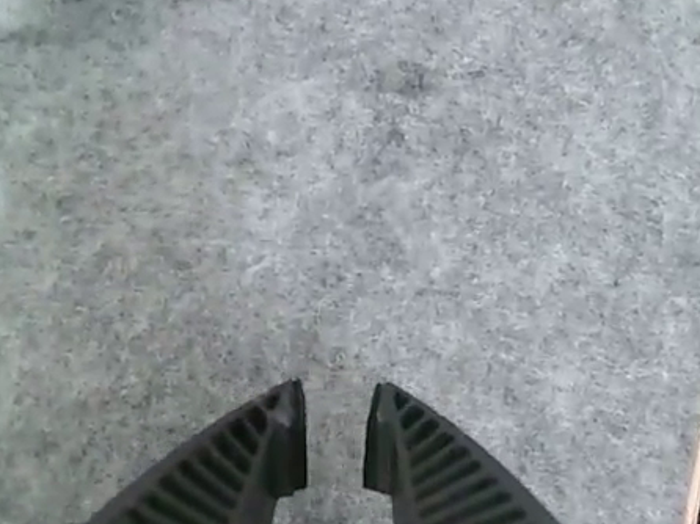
Prompt: Roughly how far is point <619, 54> from point <597, 505> in the actual scene? Give it in centimeters.
Response: 12.6

Prompt: Need to know the nearer one: point <597, 505> or point <557, 167>.
Response: point <597, 505>

Prompt: Tell me the distance between point <612, 344> and point <557, 167>. Give it in centimeters.
Response: 4.9

Prompt: Which is further into the scene, point <619, 54> or point <416, 217>?
Response: point <619, 54>

Prompt: distance camera point <404, 322>
Give it in centimeters.
Response: 16.5

Prompt: How far is point <416, 217> away from point <595, 126>? Give it in centimeters.
Response: 6.0

